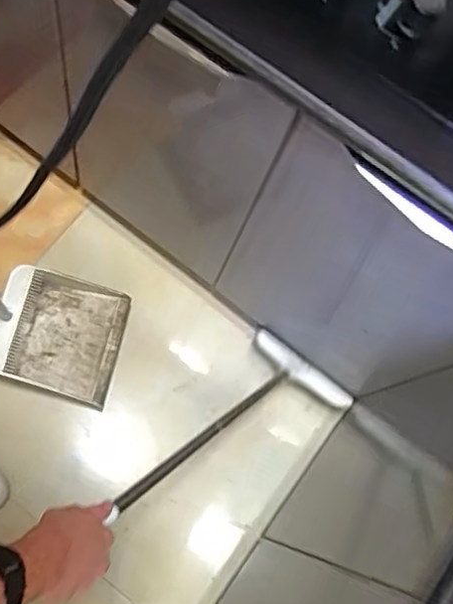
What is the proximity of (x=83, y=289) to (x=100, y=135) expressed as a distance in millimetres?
547

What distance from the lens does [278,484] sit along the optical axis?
4.190 feet

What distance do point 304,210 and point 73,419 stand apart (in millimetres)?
725

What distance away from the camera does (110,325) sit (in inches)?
48.69

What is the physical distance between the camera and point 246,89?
1.311 meters

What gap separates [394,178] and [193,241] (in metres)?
1.049

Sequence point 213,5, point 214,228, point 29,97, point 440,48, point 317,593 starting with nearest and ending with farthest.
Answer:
point 213,5 < point 440,48 < point 317,593 < point 29,97 < point 214,228

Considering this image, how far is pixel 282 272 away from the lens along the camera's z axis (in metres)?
1.619

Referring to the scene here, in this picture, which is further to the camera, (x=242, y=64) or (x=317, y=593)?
(x=317, y=593)

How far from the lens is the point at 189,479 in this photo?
126.7 cm

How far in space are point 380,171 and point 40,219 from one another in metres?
0.900

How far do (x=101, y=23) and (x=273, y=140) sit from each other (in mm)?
593

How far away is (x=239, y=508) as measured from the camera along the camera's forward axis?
125.2cm

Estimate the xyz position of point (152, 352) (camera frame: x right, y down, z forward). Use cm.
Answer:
(-16.8, 11.1, 132.9)

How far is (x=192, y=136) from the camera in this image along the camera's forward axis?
1.476m

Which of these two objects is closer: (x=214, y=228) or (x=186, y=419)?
(x=186, y=419)

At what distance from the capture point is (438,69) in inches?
37.28

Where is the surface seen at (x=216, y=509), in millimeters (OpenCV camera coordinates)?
(-26, 429, 1254)

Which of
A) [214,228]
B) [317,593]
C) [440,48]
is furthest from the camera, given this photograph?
[214,228]

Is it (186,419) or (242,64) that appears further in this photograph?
(186,419)

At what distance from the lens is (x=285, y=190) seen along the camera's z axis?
4.791ft

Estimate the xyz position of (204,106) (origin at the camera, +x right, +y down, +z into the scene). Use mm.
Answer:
(-56, -445, 1386)

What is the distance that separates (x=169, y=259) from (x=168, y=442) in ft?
1.328
